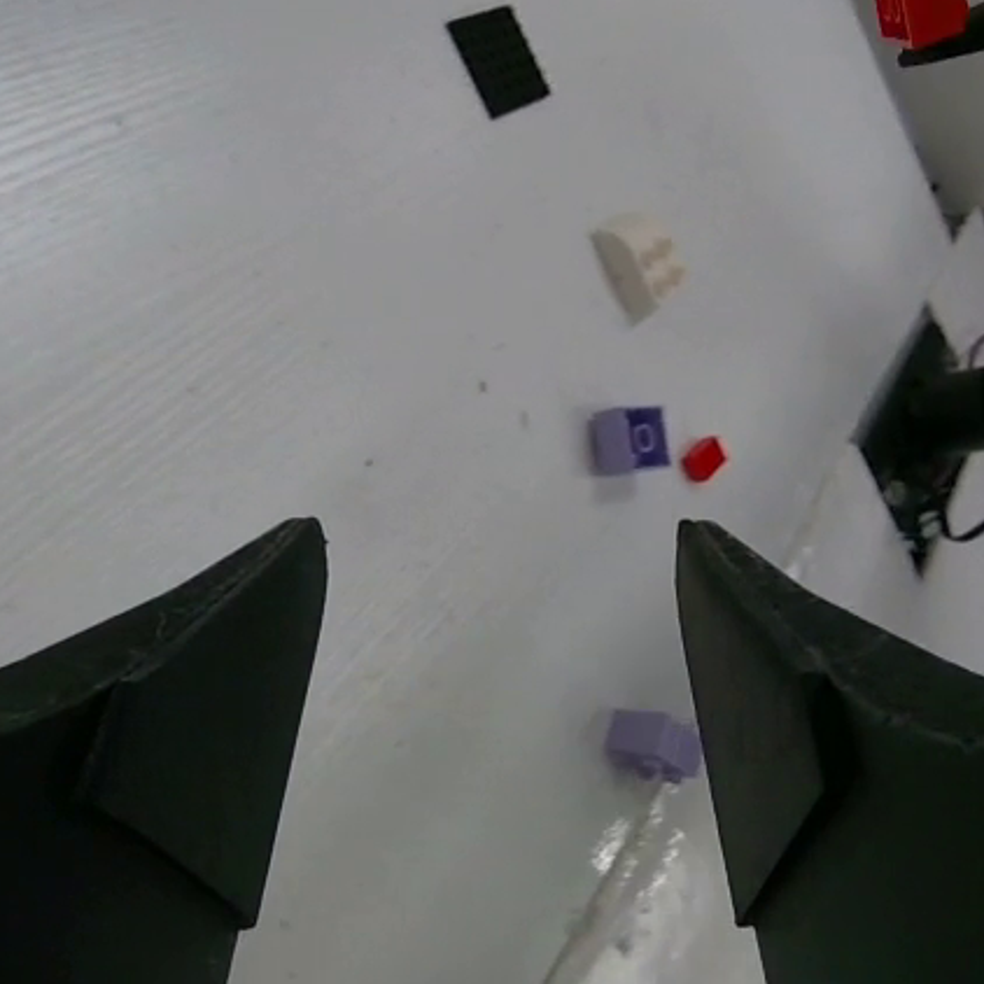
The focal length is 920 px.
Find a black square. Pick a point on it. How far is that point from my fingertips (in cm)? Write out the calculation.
Where the fingertips would meet: at (492, 541), depth ≈ 14.9 cm
Black square: at (488, 38), depth ≈ 44.1 cm
Forward = object depth - fingertip depth = 44.1 - 14.9 = 29.2 cm
Right of the fingertips ≈ -1.4 cm
Down from the fingertips ≈ -21.2 cm
Total distance = sqrt(forward^2 + right^2 + down^2) = sqrt(29.2^2 + (-1.4)^2 + (-21.2)^2) = 36.1 cm
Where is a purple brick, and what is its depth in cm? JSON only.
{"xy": [649, 744], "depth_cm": 40.7}
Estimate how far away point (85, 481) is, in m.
0.28
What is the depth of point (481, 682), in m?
0.38
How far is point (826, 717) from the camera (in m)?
0.08
